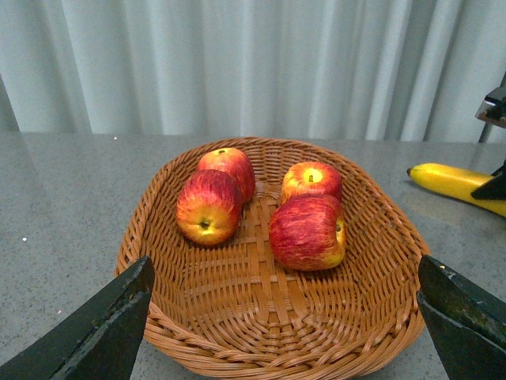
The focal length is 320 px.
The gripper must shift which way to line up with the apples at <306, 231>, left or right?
Right
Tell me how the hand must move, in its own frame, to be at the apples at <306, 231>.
3.5 cm to the right; 8.4 cm down; 12.8 cm forward
